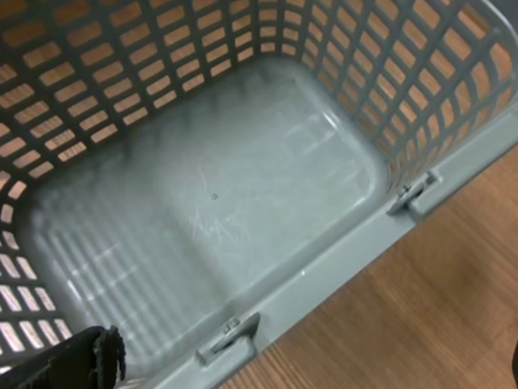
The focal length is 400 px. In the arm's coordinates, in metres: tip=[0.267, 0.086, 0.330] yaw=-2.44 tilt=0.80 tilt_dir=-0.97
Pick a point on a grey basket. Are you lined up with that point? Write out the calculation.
Grey basket: pixel (164, 217)
Spot straight below the gripper: (275, 344)
Gap right in the picture ≈ -0.123 m
Gap up in the picture ≈ 0.125 m
Picture right, in the arm's axes = (cos(yaw), sin(yaw)) = (cos(-2.44), sin(-2.44)) = (-0.764, -0.645)
Picture up, in the arm's axes = (-sin(yaw), cos(yaw)) = (0.645, -0.764)
Move = gap right · picture right + gap up · picture up = -0.123 · (-0.764, -0.645) + 0.125 · (0.645, -0.764) = (0.175, -0.016) m
Goal = tip + move = (0.267, 0.086) + (0.175, -0.016) = (0.442, 0.070) m
Distance to move = √(0.175² + (-0.016)²) = 0.176 m
Lined up (within 0.02 m)? 0.176 ≥ 0.02, so no
